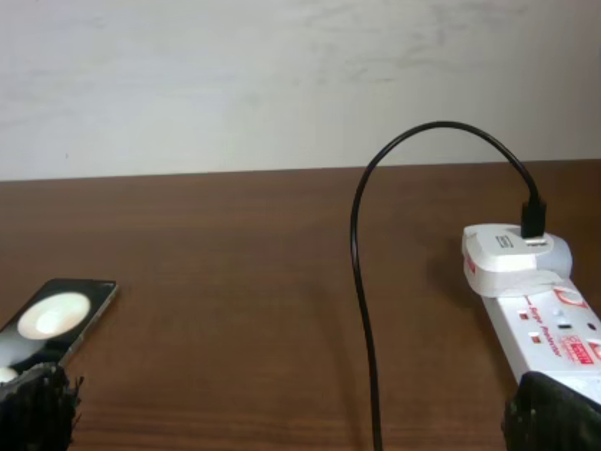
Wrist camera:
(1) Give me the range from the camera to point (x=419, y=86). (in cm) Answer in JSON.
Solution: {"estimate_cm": 57.4}
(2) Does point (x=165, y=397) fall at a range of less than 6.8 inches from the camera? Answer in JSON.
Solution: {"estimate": false}
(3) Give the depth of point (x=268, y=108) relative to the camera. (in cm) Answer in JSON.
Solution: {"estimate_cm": 59.5}
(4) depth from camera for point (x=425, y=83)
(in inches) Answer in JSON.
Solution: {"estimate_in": 22.5}
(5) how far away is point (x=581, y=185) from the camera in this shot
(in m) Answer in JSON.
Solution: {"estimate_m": 0.546}
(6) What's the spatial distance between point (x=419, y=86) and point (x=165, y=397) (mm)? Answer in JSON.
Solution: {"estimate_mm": 456}
